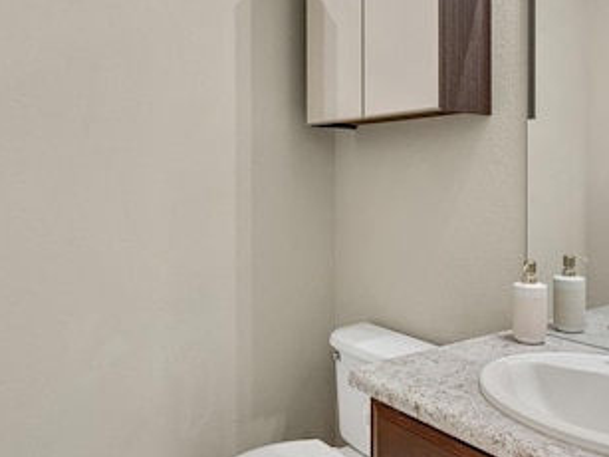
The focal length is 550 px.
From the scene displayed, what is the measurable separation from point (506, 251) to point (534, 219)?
5.0 inches

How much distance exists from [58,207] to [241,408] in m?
0.89

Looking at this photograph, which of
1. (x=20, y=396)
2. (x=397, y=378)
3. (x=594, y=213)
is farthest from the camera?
(x=20, y=396)

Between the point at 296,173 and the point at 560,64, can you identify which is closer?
the point at 560,64

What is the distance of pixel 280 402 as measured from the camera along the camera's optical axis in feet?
6.56

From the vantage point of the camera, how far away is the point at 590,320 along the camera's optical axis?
131cm

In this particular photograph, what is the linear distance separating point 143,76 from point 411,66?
793 millimetres

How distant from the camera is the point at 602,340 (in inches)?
50.2

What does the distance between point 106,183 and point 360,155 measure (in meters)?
0.86

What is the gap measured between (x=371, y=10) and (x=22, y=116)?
1.01m

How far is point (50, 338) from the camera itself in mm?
1566

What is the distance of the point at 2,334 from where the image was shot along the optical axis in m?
1.50

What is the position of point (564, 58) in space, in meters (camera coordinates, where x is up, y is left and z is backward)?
(0.43, -0.65, -1.34)

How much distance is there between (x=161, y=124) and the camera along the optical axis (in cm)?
168

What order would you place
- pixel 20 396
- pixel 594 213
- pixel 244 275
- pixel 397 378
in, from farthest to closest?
pixel 244 275 → pixel 20 396 → pixel 594 213 → pixel 397 378

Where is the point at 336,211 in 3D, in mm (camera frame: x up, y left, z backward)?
(68, -121, -2072)

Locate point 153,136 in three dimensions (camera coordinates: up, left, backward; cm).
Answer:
(28, 46, -167)

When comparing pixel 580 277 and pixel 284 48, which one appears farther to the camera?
pixel 284 48

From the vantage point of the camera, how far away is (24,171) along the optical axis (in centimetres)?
149

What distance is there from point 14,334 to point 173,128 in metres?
0.73

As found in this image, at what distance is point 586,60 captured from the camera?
1300 millimetres

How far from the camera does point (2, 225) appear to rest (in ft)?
4.84

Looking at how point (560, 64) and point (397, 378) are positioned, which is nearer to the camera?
point (397, 378)
